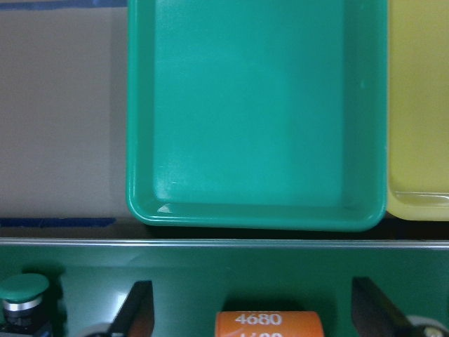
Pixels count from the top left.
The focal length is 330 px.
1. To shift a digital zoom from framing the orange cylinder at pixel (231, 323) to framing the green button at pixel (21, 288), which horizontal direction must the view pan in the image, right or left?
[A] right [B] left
[B]
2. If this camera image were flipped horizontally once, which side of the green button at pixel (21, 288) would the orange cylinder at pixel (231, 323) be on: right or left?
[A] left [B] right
[A]
